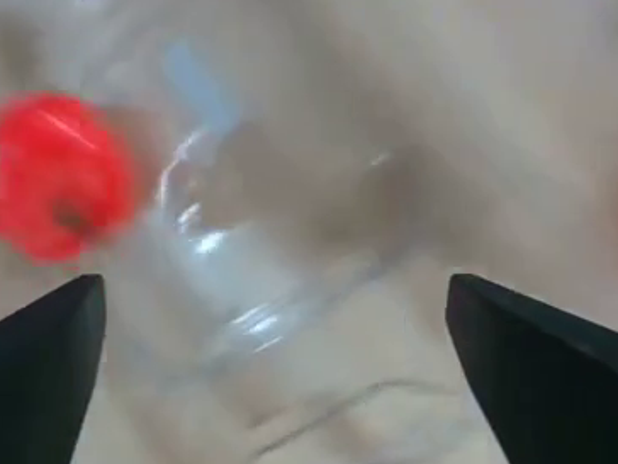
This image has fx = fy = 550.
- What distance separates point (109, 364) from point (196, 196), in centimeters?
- Somewhere around 8.8 centimeters.
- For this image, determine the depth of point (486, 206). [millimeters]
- It's roughly 249 millimeters from the lens.
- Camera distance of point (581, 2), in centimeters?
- It's about 24.0 centimeters away.
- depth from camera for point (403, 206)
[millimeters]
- Its depth is about 247 millimeters.
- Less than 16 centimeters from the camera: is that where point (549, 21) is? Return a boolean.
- false
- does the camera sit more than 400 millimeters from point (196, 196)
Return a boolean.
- false
